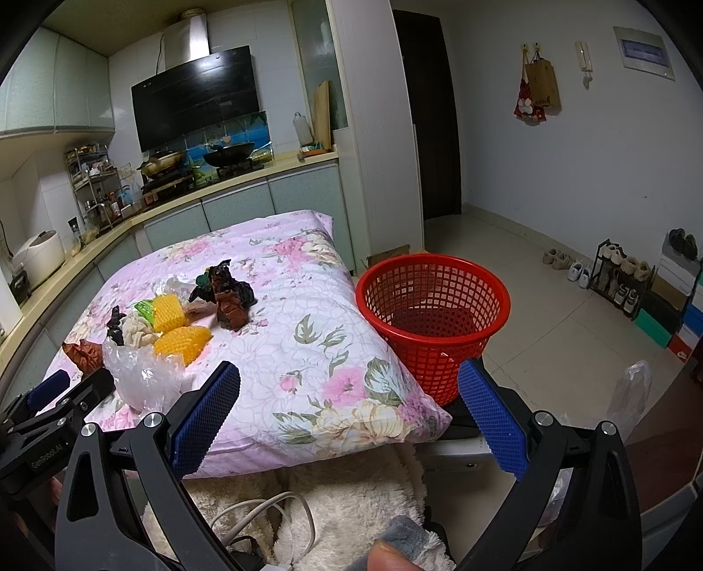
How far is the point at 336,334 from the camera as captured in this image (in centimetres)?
28.2

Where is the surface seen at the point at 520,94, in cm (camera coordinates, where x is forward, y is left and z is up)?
(123.1, -119.4, 135.6)

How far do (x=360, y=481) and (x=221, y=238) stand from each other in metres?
0.614

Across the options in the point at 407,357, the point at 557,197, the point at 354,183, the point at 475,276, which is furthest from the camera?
the point at 557,197

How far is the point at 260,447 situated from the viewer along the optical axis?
0.615 ft

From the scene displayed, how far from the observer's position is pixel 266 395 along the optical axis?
0.727ft

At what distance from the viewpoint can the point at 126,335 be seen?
0.269m

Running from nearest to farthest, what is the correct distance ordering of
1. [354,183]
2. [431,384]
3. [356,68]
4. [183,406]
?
[183,406], [431,384], [356,68], [354,183]

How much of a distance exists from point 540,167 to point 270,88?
198.1cm

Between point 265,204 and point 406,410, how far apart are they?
4.318 ft

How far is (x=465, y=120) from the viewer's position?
1910 mm

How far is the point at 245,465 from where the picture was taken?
18.6 centimetres

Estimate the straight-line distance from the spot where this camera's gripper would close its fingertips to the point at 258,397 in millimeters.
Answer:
139

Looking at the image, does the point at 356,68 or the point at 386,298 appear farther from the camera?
the point at 356,68

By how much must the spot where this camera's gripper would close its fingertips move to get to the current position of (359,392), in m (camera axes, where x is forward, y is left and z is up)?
(0.087, -0.007, -0.051)

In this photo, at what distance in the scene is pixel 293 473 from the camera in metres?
0.235

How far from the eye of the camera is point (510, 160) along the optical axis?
5.566 feet

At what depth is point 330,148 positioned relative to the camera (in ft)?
4.294

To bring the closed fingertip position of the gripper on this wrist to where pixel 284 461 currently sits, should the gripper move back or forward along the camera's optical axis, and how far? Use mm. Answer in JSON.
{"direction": "forward", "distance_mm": 61}

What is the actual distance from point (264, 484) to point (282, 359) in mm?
147

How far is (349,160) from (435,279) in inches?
38.26

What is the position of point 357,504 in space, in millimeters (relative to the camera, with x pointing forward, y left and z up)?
(198, -8, -208)

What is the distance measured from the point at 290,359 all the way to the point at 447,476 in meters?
0.730

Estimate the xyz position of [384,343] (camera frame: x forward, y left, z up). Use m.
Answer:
(0.275, -0.036, -0.057)

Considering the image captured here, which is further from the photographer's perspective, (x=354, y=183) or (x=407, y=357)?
(x=354, y=183)

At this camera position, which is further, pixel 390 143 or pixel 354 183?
pixel 354 183

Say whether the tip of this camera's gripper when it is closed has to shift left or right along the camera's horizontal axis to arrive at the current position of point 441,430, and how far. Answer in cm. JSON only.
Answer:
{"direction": "right", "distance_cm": 9.0}
